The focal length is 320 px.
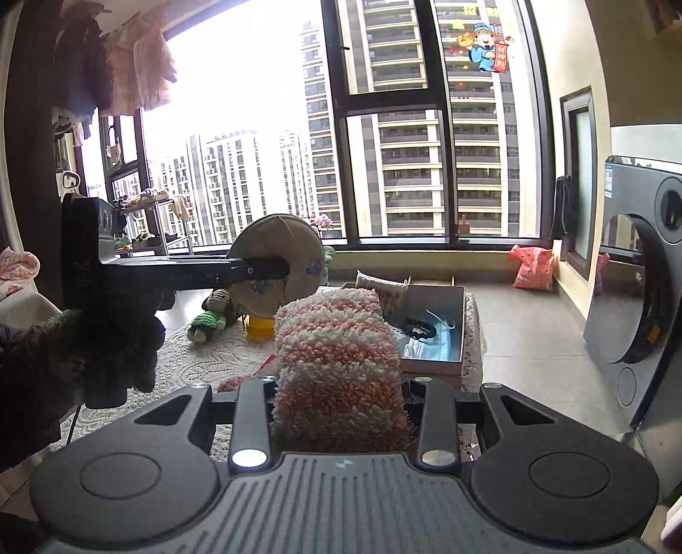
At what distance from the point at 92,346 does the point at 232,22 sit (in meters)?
2.655

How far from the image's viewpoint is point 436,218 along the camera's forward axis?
2047 mm

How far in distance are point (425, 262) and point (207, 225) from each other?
6.018 feet

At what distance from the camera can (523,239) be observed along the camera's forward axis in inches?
73.01

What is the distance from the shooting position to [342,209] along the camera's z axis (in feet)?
7.221

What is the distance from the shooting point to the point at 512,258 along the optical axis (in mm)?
1833

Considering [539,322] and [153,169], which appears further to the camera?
[153,169]

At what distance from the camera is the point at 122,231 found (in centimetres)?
249.0

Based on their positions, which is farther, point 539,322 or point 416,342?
point 539,322

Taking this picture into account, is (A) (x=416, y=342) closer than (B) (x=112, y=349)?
No

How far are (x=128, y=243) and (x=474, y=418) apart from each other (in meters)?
3.177

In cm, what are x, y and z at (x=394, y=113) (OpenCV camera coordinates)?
(34.0, -104.9, 184.9)

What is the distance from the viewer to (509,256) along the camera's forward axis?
1842 millimetres

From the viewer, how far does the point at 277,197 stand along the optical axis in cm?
234.3

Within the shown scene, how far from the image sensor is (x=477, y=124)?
1731 millimetres

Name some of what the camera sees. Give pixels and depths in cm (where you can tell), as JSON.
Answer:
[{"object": "washing machine", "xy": [640, 299]}, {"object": "pink open box", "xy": [429, 366], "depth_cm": 30.8}, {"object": "lace-covered table", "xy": [194, 359]}, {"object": "fluffy pink-and-white striped cloth", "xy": [335, 351]}]

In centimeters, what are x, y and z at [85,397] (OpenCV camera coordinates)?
(-22.7, 10.4, 20.1)

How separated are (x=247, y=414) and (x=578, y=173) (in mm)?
1909
